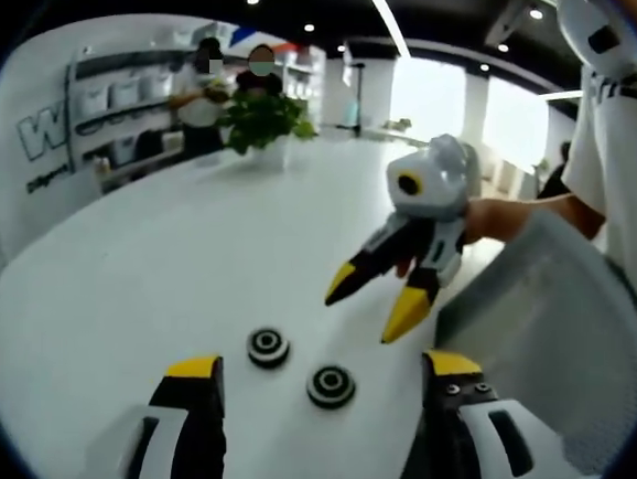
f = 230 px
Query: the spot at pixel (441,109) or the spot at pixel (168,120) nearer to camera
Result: the spot at pixel (168,120)
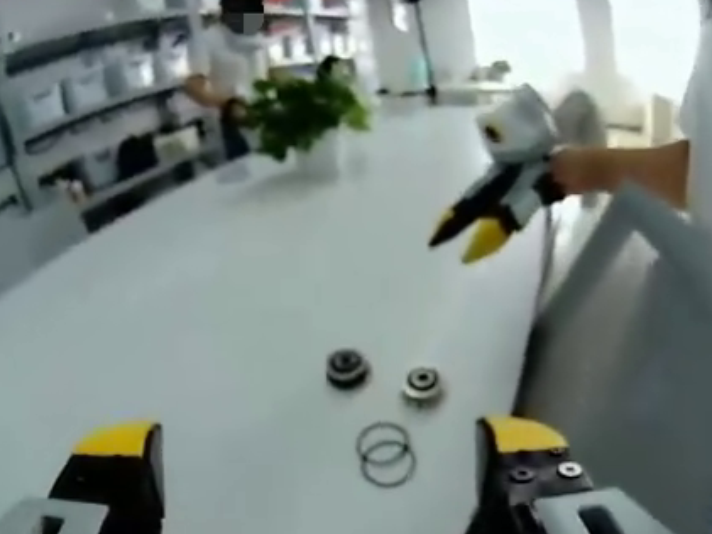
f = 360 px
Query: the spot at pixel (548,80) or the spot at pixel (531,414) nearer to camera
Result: the spot at pixel (531,414)
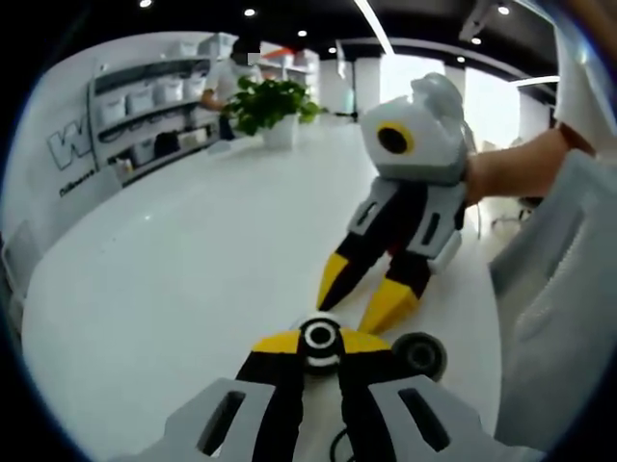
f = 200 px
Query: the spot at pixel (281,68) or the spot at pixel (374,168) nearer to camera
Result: the spot at pixel (374,168)
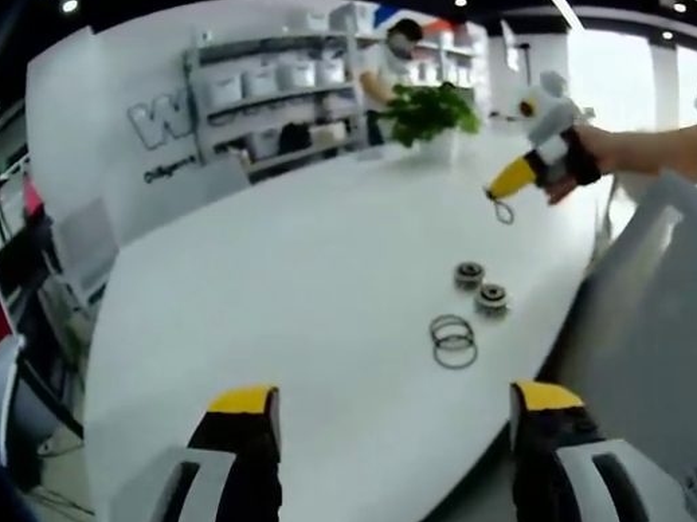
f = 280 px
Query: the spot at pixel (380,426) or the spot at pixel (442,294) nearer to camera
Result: the spot at pixel (380,426)
